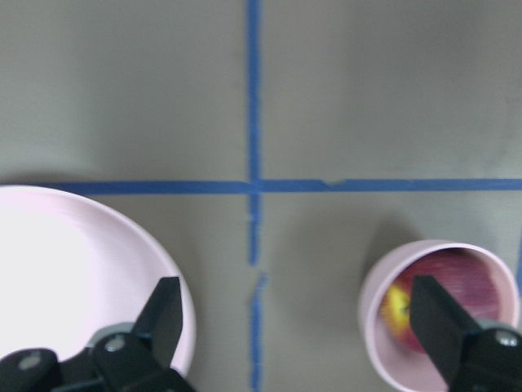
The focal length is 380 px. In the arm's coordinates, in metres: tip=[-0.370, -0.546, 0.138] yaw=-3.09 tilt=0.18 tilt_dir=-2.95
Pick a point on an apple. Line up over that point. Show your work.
Apple: at (459, 271)
Where the gripper would land: (254, 213)
Offset right in the image ≈ 0.143 m
Offset up in the image ≈ -0.040 m
Image right, in the arm's axes = (cos(yaw), sin(yaw)) = (cos(-3.09), sin(-3.09)) = (-0.999, -0.052)
Image up, in the arm's axes = (-sin(yaw), cos(yaw)) = (0.052, -0.999)
Move = offset right × image right + offset up × image up = 0.143 × (-0.999, -0.052) + (-0.040) × (0.052, -0.999) = (-0.145, 0.033) m
New position = tip + move = (-0.370, -0.546) + (-0.145, 0.033) = (-0.515, -0.513) m
Length of the move = √((-0.145)² + 0.033²) = 0.149 m
Lined up before the move (within 0.02 m)? 0.149 ≥ 0.02, so no
